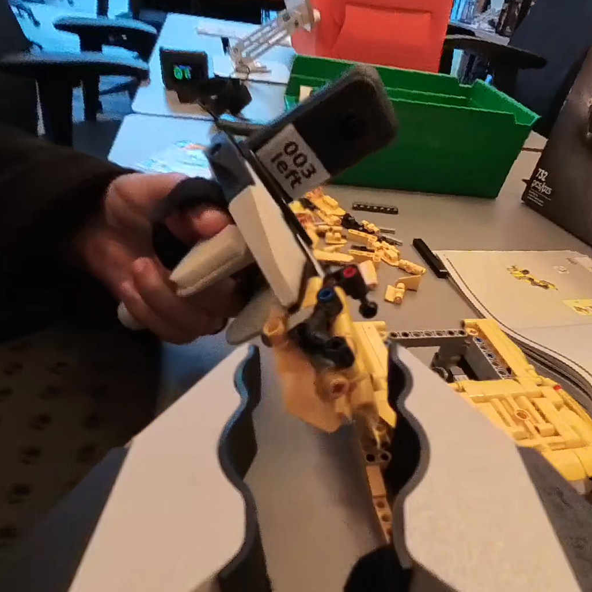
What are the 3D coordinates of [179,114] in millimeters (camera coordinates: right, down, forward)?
(-172, -261, 811)

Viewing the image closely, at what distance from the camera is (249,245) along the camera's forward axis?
0.638 feet

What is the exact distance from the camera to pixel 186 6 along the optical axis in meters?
2.986

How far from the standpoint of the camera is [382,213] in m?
0.570

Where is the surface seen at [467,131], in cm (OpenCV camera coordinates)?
(20.9, -18.7, 60.0)

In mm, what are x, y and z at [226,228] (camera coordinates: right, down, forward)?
(-30, -27, 226)

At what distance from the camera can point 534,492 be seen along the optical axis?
0.074 metres

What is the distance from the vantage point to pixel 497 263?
0.483 m

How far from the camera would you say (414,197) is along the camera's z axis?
0.625 m

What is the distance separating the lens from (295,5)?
1098 mm

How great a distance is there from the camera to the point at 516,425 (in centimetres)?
19.5

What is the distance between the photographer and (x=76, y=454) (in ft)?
0.717
